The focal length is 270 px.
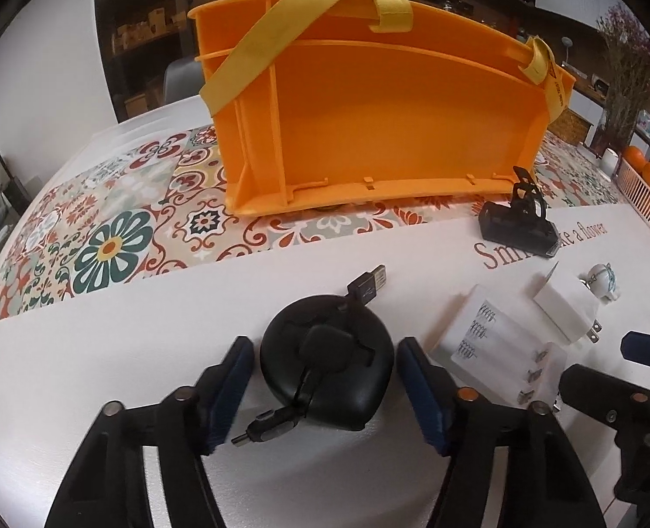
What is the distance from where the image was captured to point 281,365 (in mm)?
95

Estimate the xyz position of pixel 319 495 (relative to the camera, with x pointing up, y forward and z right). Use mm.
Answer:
(-94, 79, -2)

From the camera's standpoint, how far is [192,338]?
126 millimetres

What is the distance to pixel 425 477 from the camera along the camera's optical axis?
0.268ft

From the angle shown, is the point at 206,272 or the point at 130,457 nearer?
the point at 130,457

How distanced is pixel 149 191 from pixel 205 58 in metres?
0.18

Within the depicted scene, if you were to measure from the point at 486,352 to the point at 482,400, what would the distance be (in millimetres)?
56

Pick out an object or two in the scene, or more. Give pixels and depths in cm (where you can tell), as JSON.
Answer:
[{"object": "black round retractable cable reel", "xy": [329, 361]}, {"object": "orange caddy", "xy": [371, 121], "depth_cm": 14.9}]

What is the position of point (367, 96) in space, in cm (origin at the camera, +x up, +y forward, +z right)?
(9.8, 13.3, 2.5)

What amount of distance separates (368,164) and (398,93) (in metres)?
0.06

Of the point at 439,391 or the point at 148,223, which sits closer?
the point at 439,391

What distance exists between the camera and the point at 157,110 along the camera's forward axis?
0.48 m

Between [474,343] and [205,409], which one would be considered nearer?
[205,409]

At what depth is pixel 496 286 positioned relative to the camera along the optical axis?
148 mm

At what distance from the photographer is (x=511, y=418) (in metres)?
0.06

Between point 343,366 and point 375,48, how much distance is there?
0.15 m

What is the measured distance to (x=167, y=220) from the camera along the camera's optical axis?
0.19 meters

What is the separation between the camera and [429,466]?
0.09 metres
